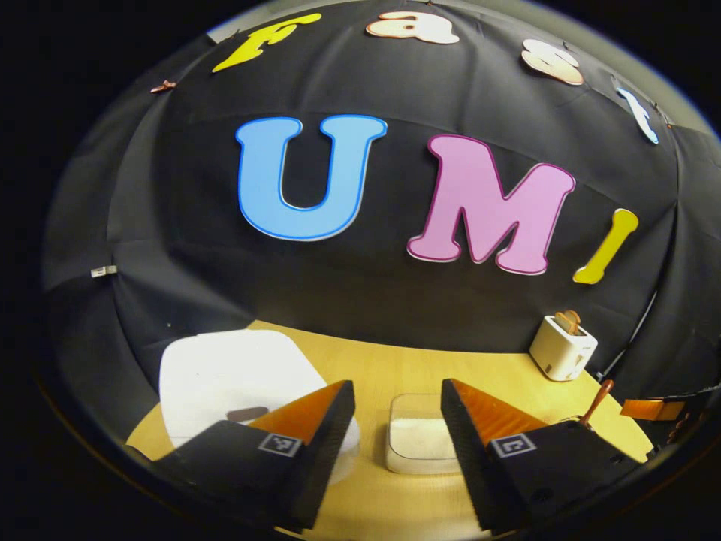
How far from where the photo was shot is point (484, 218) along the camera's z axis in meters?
0.441

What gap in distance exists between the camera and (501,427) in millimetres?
67

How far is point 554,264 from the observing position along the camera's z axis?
1.493 feet

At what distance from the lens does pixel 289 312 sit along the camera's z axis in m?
0.659

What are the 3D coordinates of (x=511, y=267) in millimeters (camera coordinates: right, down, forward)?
(355, -10, 488)

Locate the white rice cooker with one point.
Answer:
(230,383)

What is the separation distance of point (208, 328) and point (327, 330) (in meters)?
0.442

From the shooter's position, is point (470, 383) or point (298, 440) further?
point (470, 383)

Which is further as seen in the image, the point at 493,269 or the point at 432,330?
the point at 432,330

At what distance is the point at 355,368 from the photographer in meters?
0.581

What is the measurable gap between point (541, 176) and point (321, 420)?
0.574m

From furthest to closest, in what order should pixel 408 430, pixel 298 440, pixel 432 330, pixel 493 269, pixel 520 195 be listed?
pixel 432 330
pixel 493 269
pixel 520 195
pixel 408 430
pixel 298 440

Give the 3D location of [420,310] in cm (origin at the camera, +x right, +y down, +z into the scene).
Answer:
(15.2, 11.6, 58.9)

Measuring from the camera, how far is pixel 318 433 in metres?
0.080

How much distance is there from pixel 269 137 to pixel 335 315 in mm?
529

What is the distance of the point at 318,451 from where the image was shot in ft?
0.224

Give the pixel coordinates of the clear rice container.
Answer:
[420,436]

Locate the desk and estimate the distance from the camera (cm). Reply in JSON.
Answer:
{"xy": [399, 368], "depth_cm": 59.0}

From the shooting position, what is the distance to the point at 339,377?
0.541m

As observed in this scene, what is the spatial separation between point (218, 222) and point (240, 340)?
35.2 centimetres
